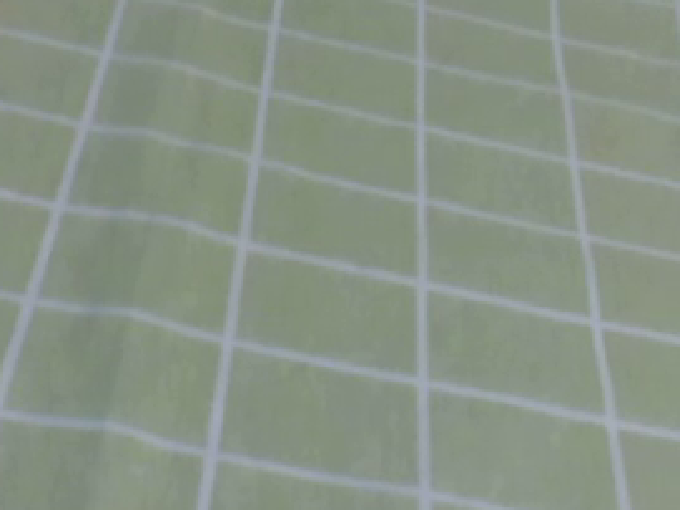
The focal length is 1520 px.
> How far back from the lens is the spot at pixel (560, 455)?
Roughly 37.8 cm.
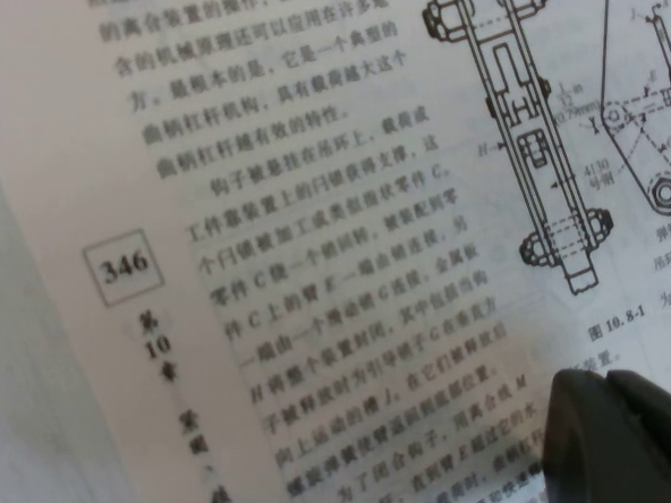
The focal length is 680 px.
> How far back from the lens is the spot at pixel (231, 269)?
Roughly 10.0 cm.
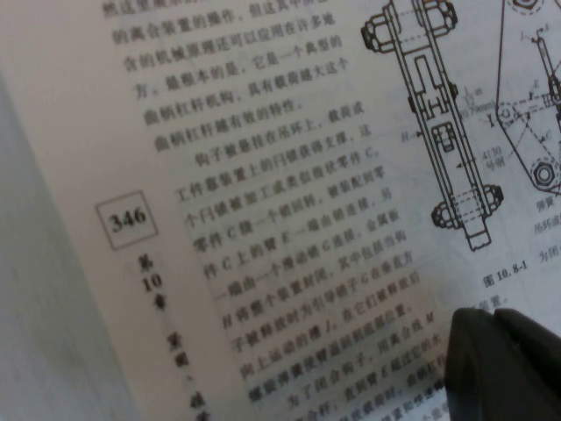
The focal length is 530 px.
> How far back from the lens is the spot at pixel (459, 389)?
Roughly 10.4 cm.
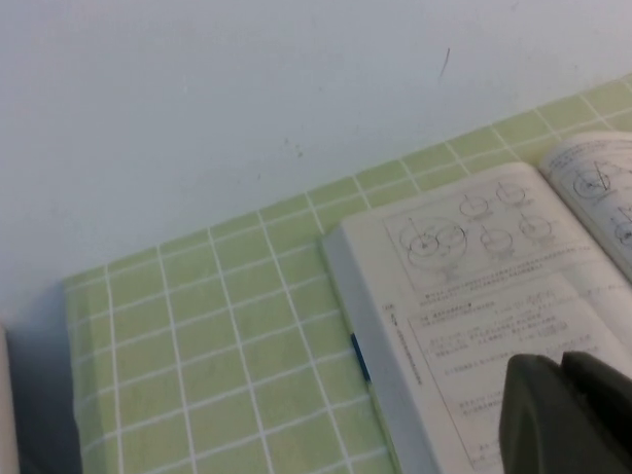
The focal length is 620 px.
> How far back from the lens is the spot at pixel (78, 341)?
Roughly 47.8 cm.
